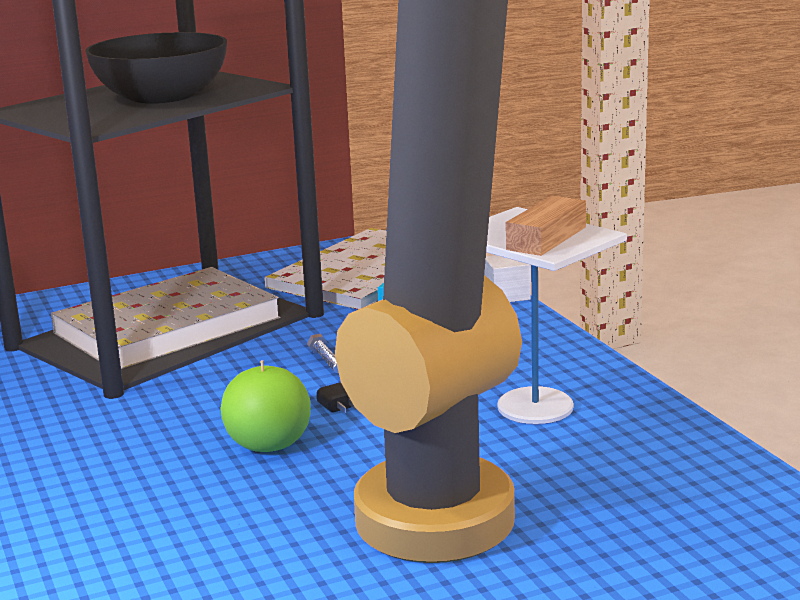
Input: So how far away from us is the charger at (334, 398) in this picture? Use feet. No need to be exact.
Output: Around 4 ft.
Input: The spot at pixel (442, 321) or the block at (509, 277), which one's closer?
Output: The spot at pixel (442, 321).
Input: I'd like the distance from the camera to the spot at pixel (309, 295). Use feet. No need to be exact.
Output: Around 5 ft.
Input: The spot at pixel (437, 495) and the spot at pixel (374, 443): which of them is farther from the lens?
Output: The spot at pixel (374, 443).
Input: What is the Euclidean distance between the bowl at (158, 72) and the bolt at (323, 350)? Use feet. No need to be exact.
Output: Around 1 ft.
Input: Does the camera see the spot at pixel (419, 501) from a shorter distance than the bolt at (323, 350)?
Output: Yes.
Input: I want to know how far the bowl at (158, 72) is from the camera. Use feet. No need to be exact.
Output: Around 5 ft.
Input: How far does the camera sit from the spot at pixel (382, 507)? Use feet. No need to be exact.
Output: Around 4 ft.
